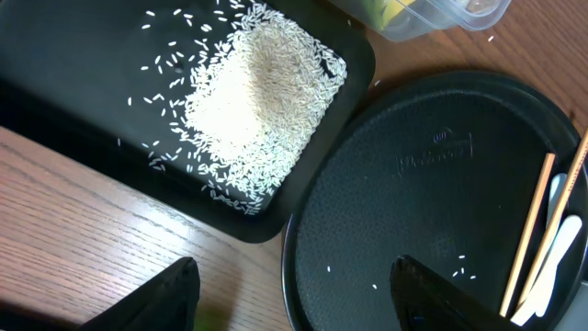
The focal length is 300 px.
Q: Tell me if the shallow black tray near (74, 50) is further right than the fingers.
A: no
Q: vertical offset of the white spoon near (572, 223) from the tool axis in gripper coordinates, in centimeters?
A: 13.6 cm down
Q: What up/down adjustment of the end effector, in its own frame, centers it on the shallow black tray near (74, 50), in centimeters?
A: 5.2 cm up
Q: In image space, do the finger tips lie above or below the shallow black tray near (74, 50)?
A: below
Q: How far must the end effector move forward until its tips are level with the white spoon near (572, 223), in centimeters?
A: 20.5 cm
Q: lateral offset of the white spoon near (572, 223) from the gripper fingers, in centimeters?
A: 31.7 cm right
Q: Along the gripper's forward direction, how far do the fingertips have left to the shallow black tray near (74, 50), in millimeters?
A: 173 mm
